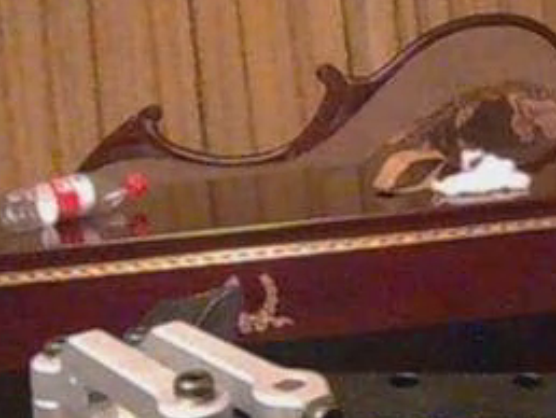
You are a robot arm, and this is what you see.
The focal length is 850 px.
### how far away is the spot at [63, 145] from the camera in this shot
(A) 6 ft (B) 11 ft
B

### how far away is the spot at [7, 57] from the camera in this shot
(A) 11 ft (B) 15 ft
A

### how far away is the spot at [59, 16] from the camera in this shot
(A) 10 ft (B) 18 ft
A

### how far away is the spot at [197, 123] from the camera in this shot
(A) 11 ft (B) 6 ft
A

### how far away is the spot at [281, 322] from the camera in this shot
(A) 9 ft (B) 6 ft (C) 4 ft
C

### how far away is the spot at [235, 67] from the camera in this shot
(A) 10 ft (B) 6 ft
A

